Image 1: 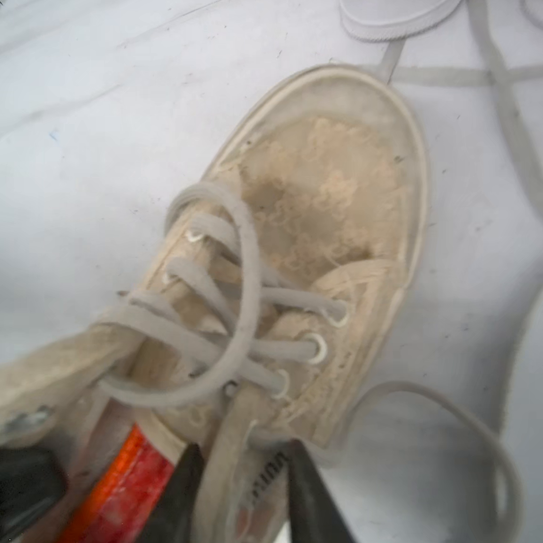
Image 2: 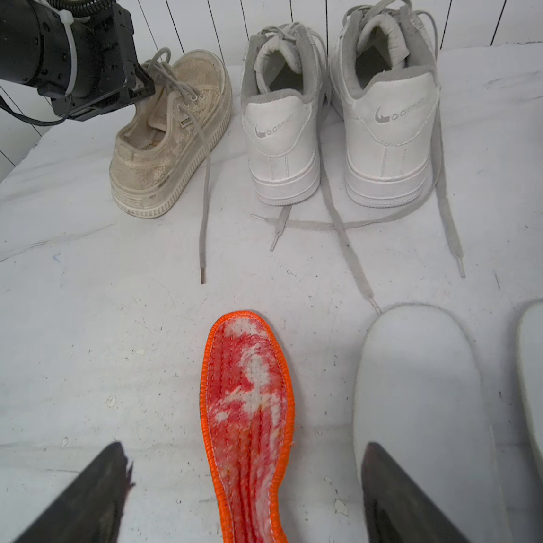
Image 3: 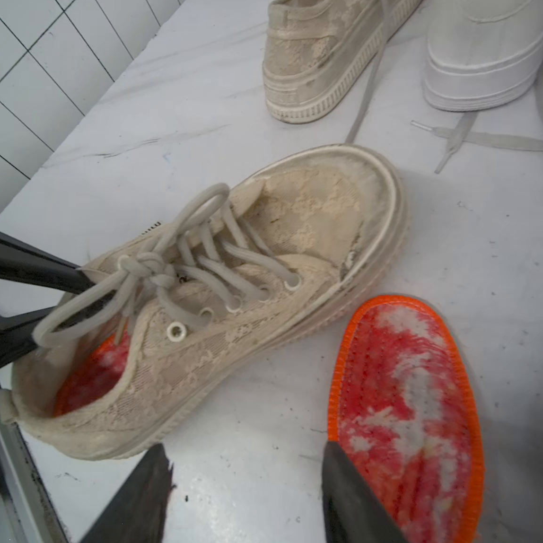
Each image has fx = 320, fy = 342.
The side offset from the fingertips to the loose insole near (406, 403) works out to 3.5 in right.
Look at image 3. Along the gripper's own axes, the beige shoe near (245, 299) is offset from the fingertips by 0.0 in left, 0.3 in up and 3.1 in forward.
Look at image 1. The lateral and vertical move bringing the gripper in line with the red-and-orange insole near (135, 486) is 1.4 in left and 0.4 in down.
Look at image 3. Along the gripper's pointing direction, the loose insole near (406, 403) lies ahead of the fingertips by 2.7 in.
